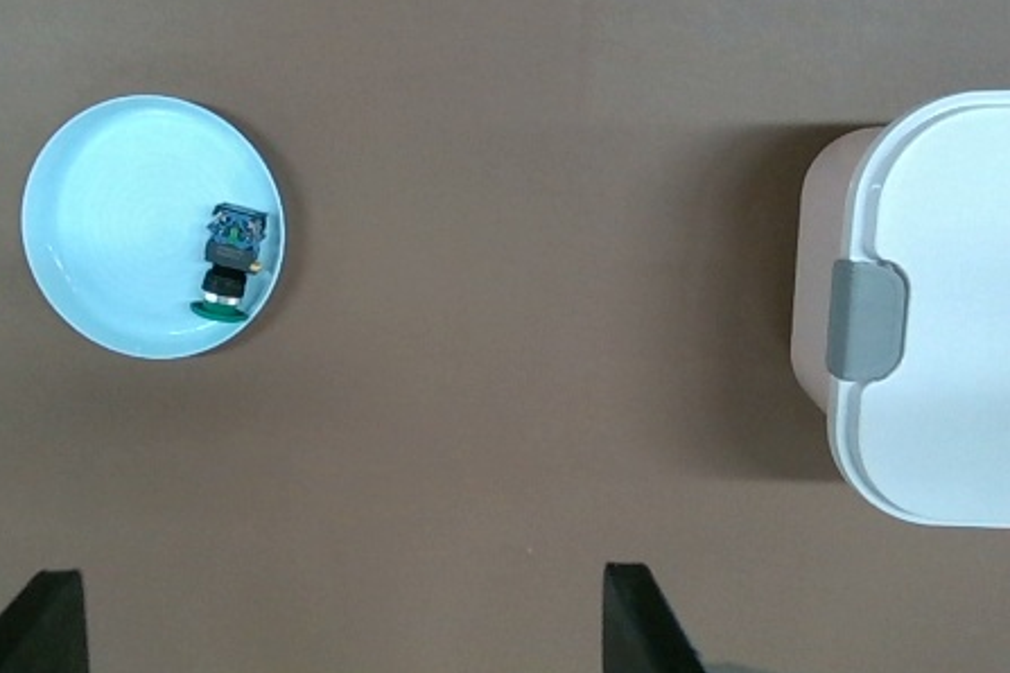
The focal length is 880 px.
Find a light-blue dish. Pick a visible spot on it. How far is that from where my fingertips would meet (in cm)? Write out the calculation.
Where the fingertips would meet: pixel (349, 582), depth ≈ 16.4 cm
Light-blue dish: pixel (129, 179), depth ≈ 61.1 cm
Forward = object depth - fingertip depth = 61.1 - 16.4 = 44.7 cm
Right of the fingertips ≈ -18.2 cm
Down from the fingertips ≈ -11.2 cm
Distance = √(forward² + right² + down²) = √(44.7² + (-18.2)² + (-11.2)²) = 49.5 cm
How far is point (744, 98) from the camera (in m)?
0.59
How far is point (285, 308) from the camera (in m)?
0.62
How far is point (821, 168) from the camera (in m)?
0.54
